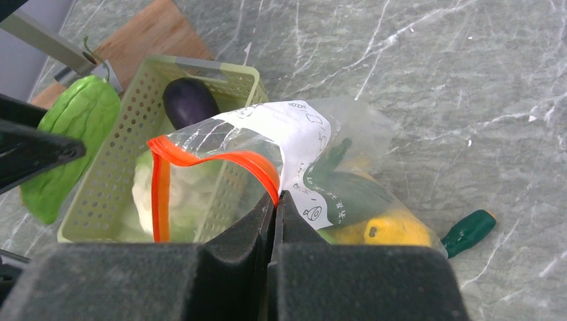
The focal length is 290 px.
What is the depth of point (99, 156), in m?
0.41
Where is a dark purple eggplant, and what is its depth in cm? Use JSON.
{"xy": [190, 103], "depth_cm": 40.8}
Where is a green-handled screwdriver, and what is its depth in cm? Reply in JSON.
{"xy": [473, 227], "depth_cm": 30.7}
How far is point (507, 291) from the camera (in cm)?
30.0
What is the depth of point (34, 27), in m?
0.41
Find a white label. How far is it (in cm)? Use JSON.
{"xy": [286, 122], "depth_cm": 15.6}
